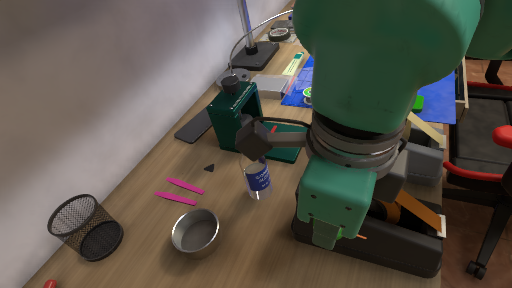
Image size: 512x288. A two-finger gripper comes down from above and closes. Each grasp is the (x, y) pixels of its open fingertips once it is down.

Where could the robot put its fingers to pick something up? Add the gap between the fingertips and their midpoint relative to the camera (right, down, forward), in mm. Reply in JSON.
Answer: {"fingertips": [[179, 257], [226, 231]], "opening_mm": 90, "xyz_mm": [-92, 175, 493]}

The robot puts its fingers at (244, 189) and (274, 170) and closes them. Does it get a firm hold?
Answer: Yes

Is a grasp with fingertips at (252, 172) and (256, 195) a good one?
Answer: Yes

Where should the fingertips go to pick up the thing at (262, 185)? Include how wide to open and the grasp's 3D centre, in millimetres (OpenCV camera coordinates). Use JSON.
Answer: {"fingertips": [[237, 188], [280, 174]], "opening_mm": 81, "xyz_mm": [6, 68, 515]}

